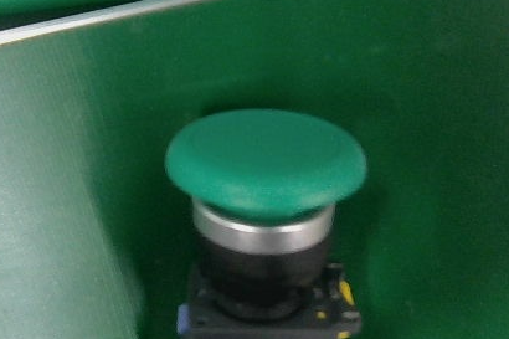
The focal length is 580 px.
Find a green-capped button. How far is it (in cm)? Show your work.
Position in the image: (258, 164)
Edges: (166, 165), (365, 165)
Apparent size = 365 - 166 = 199 px
Actual size ≈ 3.9 cm
Depth = focal length * actual size / apparent size = 580 * 3.9 / 199 = 11.4 cm
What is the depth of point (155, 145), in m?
0.133
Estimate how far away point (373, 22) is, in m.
0.121
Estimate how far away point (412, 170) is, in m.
0.134
